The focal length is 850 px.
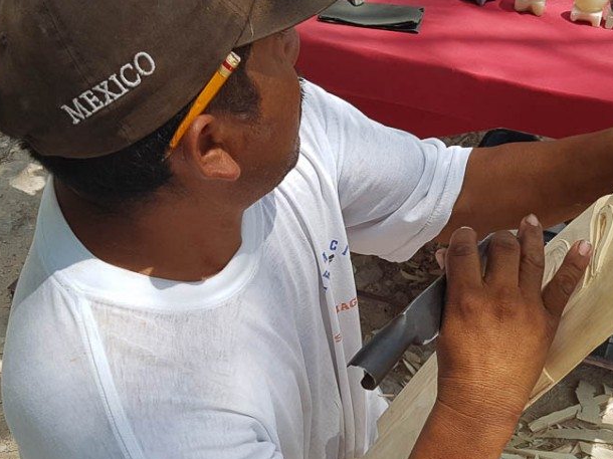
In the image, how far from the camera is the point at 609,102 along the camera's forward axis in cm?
188

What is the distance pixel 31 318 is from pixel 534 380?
2.08 feet

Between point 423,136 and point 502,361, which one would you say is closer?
point 502,361

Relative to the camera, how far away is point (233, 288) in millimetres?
1176

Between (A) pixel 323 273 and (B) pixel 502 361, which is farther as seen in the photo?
(A) pixel 323 273

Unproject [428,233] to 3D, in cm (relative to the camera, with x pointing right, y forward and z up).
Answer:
(23, 157, -1)

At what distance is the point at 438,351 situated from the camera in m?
1.08

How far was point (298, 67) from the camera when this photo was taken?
2.15 m

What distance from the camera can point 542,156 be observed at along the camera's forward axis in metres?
1.56

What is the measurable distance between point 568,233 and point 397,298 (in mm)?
1523

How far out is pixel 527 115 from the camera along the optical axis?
6.48 feet

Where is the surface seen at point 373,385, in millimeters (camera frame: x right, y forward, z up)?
(88, 1100, -204)

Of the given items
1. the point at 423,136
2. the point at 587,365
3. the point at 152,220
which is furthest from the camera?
the point at 587,365

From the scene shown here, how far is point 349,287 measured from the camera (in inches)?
59.2

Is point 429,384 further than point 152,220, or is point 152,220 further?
point 429,384

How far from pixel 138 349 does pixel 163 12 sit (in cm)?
40

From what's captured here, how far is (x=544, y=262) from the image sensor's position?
3.56ft

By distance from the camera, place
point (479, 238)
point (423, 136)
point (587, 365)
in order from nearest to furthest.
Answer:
point (479, 238)
point (423, 136)
point (587, 365)

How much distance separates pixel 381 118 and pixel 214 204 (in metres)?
1.13

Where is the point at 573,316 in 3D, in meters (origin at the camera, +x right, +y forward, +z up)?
(0.38, 1.17, -0.12)

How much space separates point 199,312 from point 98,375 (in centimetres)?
16

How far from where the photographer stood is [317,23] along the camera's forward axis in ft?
6.99

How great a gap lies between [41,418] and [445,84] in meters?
1.34
